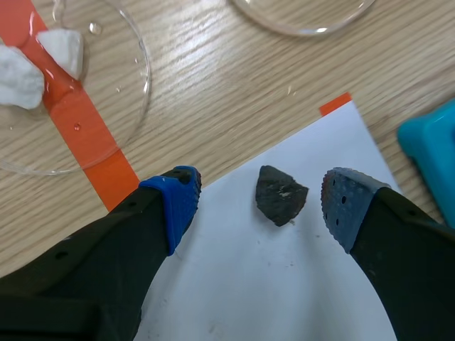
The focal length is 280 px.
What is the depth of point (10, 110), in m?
0.128
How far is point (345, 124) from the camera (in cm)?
14.8
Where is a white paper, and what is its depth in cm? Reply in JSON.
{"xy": [284, 299], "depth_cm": 14.4}
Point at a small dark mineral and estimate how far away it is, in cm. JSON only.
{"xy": [281, 194], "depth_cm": 12.8}
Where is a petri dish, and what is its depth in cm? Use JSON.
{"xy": [129, 106], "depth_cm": 13.5}
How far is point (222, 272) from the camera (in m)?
0.140
